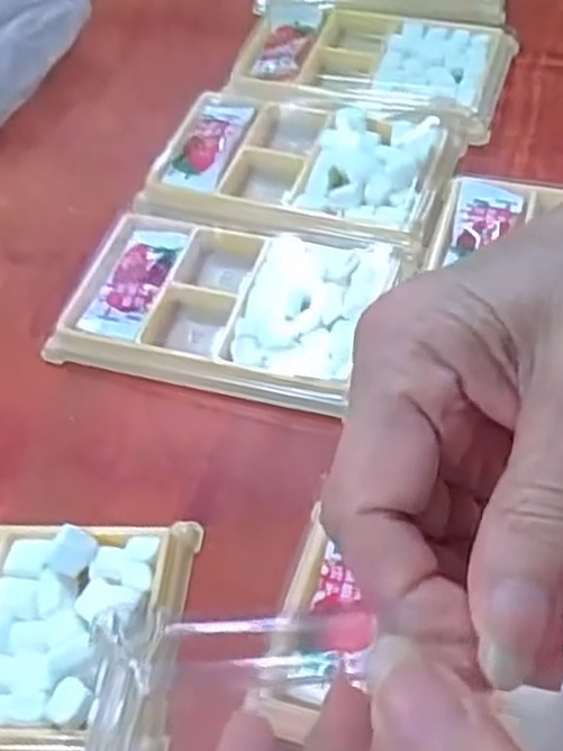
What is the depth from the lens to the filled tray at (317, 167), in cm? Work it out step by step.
Edge pixels: (160, 155), (449, 182)
Actual span across the line of sight ≈ 13.4 cm
Span in pixels = √((449 - 160)² + (182 - 155)²) = 290 px
Focal length ≈ 850 px
Depth = focal length × actual span / span in pixels = 850 × 13.4 / 290 = 39.3 cm
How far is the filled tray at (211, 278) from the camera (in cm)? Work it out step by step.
Edge pixels: (41, 353), (413, 262)
Actual span across the line of sight ≈ 15.9 cm
Span in pixels = √((413 - 41)² + (353 - 262)²) = 383 px
Depth = focal length × actual span / span in pixels = 850 × 15.9 / 383 = 35.3 cm
